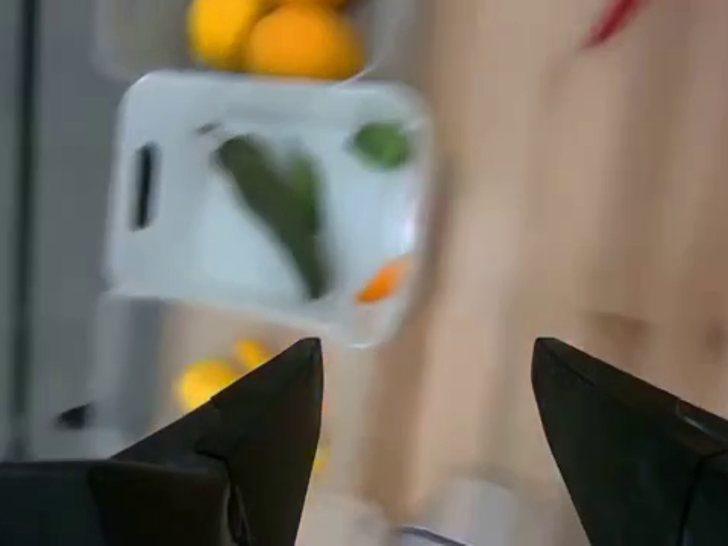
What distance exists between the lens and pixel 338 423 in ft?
1.175

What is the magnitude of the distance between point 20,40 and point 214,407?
206.3 centimetres

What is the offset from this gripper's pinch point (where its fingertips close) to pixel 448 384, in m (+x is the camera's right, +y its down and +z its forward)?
(0.043, 0.055, 0.220)

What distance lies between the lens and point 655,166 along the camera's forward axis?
0.280 m

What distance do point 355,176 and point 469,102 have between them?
9.0 cm

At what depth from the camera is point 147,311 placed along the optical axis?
391 mm

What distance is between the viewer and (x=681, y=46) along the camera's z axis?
273 millimetres

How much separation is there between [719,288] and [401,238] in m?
0.191

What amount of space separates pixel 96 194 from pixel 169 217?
141.0cm

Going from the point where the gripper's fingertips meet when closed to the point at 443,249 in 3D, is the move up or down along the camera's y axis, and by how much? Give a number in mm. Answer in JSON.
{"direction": "up", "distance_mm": 36}

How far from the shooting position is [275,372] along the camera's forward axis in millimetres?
88

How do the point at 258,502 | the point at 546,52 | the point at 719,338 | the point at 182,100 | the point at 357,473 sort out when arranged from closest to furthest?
1. the point at 258,502
2. the point at 719,338
3. the point at 546,52
4. the point at 182,100
5. the point at 357,473

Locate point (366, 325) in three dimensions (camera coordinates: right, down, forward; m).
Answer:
(0.002, 0.031, 0.288)

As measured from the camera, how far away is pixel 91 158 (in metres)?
1.560

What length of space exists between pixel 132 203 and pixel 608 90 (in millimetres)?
308

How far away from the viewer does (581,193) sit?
11.61 inches

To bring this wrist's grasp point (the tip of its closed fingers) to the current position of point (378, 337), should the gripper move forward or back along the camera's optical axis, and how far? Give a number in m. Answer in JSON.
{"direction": "forward", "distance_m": 0.150}

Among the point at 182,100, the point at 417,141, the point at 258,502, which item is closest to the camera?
the point at 258,502

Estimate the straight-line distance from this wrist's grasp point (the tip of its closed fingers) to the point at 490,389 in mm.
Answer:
228

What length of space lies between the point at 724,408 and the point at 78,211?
1751mm

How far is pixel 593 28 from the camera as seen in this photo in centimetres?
28.8

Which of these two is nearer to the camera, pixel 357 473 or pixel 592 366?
pixel 592 366

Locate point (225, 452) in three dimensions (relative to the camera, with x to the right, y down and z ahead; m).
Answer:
(-0.017, 0.022, 0.061)

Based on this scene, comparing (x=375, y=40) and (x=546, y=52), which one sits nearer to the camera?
(x=546, y=52)

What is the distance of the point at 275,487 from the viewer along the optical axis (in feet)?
0.246

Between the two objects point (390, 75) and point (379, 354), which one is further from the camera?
point (379, 354)

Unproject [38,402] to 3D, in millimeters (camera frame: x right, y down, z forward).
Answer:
(-1118, 447, 1714)
